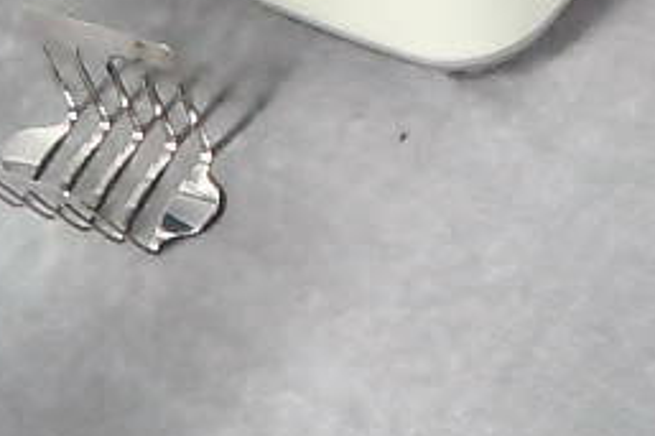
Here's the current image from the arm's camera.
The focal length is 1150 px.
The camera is 40cm above the tabletop.
